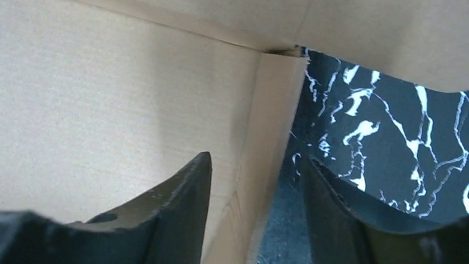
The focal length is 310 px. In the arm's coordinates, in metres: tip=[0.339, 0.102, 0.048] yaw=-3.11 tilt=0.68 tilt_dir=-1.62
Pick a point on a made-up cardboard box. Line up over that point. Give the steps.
Made-up cardboard box: pixel (149, 54)
Where the gripper would land: (255, 161)
Gap right in the picture ≈ -0.054 m
Gap up in the picture ≈ 0.050 m
Picture right, in the arm's axes = (cos(yaw), sin(yaw)) = (cos(-3.11), sin(-3.11)) = (-1.000, -0.032)
Picture up, in the arm's axes = (-sin(yaw), cos(yaw)) = (0.032, -1.000)
Move = gap right × picture right + gap up × picture up = -0.054 × (-1.000, -0.032) + 0.050 × (0.032, -1.000) = (0.056, -0.048) m
New position = tip + move = (0.339, 0.102) + (0.056, -0.048) = (0.395, 0.054) m
Distance to move = √(0.056² + (-0.048)²) = 0.074 m
Already lined up (within 0.02 m)? 0.074 ≥ 0.02, so no
